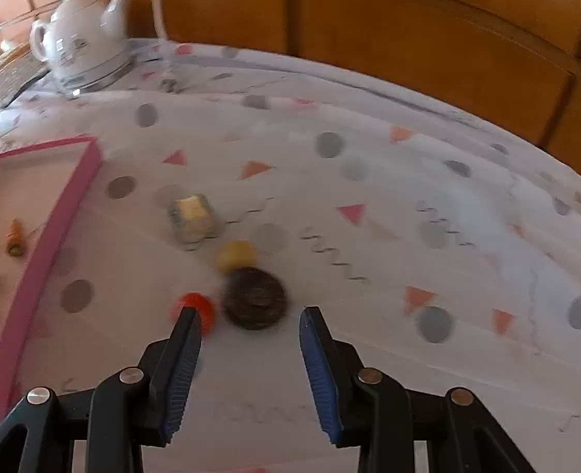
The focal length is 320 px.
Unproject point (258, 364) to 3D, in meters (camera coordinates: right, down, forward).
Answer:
(-0.019, 0.082, 0.192)

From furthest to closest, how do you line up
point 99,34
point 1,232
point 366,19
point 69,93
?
1. point 69,93
2. point 99,34
3. point 366,19
4. point 1,232

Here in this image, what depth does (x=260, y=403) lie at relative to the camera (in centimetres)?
17.7

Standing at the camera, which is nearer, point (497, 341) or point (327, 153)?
point (497, 341)

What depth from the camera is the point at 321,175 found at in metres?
0.297

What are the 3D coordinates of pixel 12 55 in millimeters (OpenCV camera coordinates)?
(-583, -395, 400)

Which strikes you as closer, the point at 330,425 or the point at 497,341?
the point at 330,425

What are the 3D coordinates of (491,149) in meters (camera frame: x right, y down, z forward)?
(0.246, -0.100, 0.319)

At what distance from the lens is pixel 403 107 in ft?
1.134

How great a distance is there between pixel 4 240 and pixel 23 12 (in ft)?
2.675

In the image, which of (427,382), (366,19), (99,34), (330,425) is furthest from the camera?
(99,34)

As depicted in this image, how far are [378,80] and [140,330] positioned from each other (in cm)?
38.3

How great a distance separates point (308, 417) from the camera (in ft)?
0.569

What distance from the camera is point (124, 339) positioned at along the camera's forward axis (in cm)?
19.1

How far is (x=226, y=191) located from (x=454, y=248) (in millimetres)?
210

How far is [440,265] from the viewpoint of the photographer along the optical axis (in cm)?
24.4

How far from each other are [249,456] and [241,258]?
0.131m

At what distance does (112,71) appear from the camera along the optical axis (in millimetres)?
414

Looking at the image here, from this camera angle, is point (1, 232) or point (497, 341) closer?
point (497, 341)

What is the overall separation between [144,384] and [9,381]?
195mm

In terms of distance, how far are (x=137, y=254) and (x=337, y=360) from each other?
200mm

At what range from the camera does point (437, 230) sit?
0.266 meters

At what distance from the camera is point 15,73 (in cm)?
42.3
